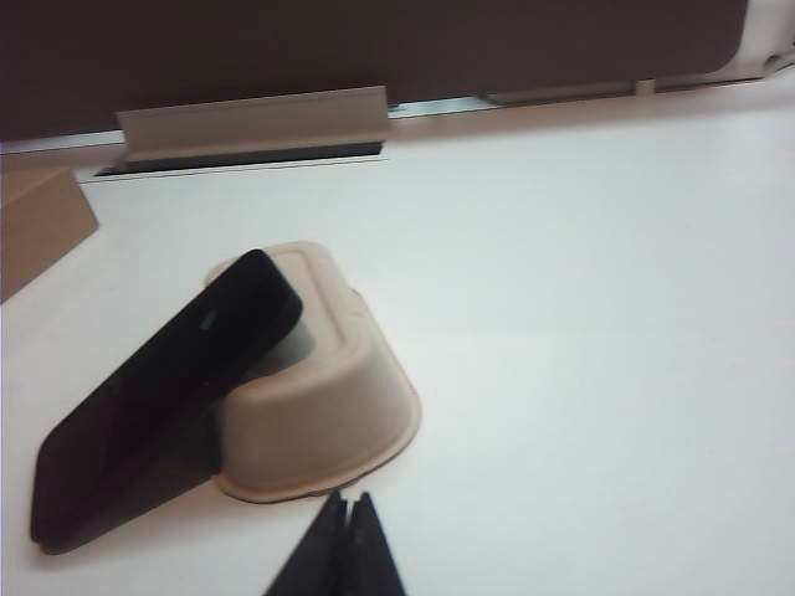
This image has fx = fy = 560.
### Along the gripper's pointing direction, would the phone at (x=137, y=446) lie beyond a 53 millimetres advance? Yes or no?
yes

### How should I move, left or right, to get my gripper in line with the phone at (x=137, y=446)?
left

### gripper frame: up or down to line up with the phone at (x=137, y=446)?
down

